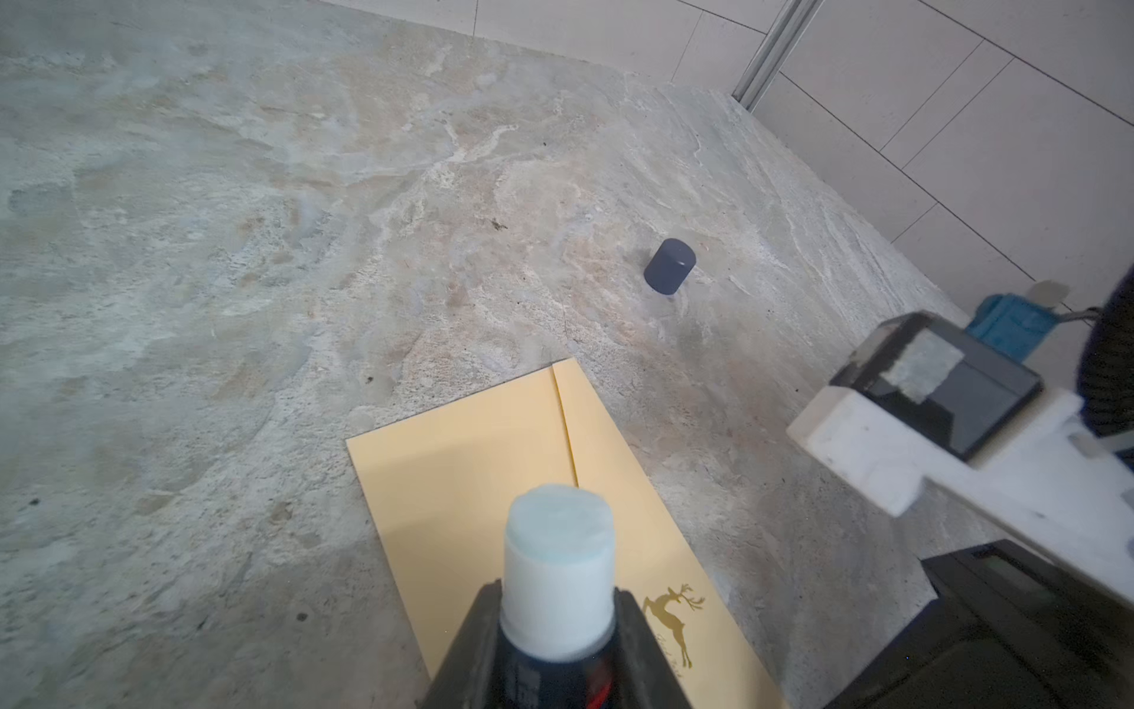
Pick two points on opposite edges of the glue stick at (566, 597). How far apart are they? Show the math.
Real size ~ 2.1 cm
Endpoints: (502, 596), (613, 598)
Size in pixels = sqrt((613 - 502)**2 + (598 - 596)**2) = 111 px
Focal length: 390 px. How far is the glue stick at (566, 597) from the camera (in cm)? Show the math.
Depth = focal length * real size / size in pixels = 390 * 2.1 / 111 = 7.4 cm
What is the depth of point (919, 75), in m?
0.49
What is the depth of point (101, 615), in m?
0.10
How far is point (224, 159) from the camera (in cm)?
20.6
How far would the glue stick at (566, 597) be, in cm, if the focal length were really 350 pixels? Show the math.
Depth = focal length * real size / size in pixels = 350 * 2.1 / 111 = 6.6 cm
